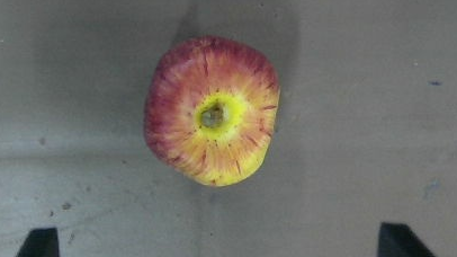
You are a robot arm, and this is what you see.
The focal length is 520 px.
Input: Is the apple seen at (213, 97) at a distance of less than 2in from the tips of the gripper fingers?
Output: no
